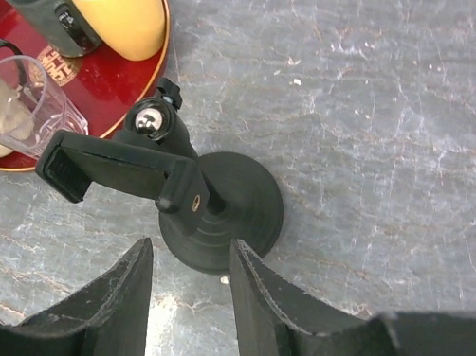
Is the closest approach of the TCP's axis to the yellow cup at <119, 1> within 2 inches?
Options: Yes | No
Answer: No
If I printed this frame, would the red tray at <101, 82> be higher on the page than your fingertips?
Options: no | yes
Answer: yes
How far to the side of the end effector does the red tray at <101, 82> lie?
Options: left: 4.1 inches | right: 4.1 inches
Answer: left: 4.1 inches
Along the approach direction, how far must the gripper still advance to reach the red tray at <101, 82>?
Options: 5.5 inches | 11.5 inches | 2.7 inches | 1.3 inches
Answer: 11.5 inches
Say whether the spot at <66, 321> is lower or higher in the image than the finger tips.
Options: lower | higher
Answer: lower
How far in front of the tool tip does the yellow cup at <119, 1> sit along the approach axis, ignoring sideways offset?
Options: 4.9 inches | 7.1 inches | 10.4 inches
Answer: 10.4 inches
